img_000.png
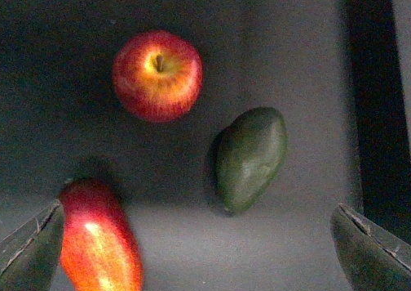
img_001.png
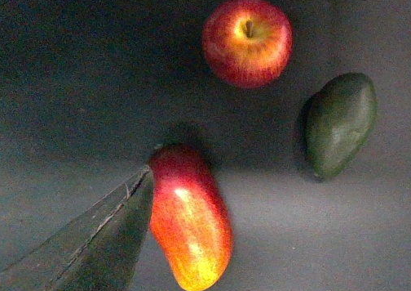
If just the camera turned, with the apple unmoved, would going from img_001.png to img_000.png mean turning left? no
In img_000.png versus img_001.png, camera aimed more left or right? right
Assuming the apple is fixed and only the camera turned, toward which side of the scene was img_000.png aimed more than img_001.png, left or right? right
